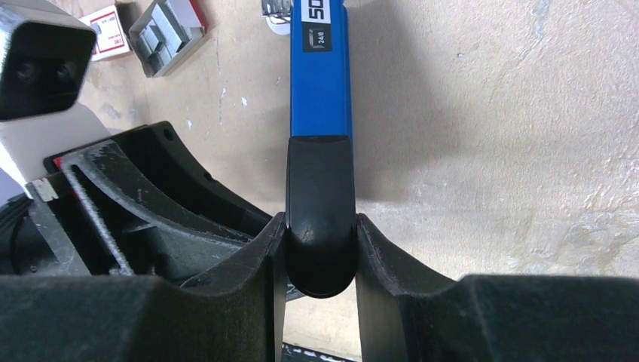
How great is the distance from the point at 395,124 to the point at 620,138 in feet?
0.338

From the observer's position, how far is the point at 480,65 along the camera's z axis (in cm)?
16.1

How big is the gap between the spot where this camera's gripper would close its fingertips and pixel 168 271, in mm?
76

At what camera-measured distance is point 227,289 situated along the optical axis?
0.209ft

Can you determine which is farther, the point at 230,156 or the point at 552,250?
the point at 230,156

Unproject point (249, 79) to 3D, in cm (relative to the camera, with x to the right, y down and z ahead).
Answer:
(-5.5, -7.7, 23.7)

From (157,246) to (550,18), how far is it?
0.202 m

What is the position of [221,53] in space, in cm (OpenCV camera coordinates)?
(-7.7, -9.8, 24.1)

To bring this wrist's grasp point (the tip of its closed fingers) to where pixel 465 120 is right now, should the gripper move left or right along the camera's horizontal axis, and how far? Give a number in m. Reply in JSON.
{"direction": "right", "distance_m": 0.076}

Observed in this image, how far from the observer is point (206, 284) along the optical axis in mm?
71

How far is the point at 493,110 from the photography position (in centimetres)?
16.4

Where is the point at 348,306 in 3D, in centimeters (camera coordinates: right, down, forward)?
(1.8, 9.6, 26.2)

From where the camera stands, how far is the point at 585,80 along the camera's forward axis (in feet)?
0.466

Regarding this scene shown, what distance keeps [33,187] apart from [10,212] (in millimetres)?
58

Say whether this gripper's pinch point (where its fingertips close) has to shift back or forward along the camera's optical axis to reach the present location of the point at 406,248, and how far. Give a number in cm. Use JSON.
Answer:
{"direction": "forward", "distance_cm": 6.7}

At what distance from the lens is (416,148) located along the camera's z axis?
0.627 ft

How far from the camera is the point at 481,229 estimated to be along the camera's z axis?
18.7 centimetres

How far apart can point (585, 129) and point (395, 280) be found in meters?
0.134

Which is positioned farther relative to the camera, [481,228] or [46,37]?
[481,228]

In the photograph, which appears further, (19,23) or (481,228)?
(481,228)

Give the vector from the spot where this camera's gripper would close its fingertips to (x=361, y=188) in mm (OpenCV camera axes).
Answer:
(25, -14, 69)

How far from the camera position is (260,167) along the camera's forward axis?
260 millimetres

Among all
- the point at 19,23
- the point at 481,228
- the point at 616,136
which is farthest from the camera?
the point at 481,228

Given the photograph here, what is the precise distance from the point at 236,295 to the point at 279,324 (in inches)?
2.45

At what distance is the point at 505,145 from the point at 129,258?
18.6 centimetres

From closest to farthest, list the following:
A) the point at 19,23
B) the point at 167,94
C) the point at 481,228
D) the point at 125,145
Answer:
the point at 19,23 → the point at 125,145 → the point at 481,228 → the point at 167,94

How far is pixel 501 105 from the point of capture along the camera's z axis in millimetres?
162
